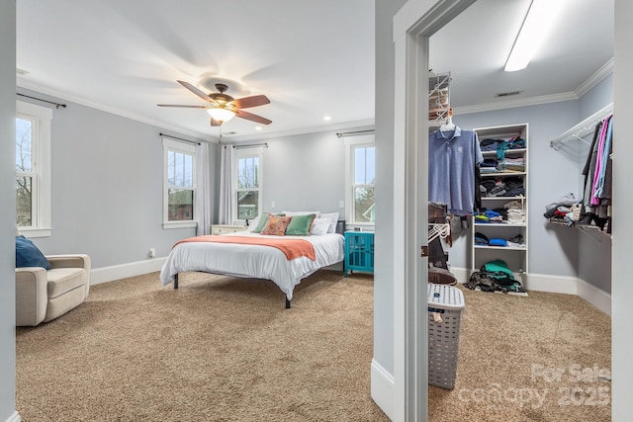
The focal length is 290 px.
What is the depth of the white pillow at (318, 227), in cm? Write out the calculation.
Opposite edges: (311, 227), (329, 226)
Actual size ~ 28.5 cm
Size in pixels = sqrt((329 - 311)**2 + (227 - 226)**2) = 18 px
Distance = focal length * actual size / size in pixels = 290 * 28.5 / 18 = 459.2 cm
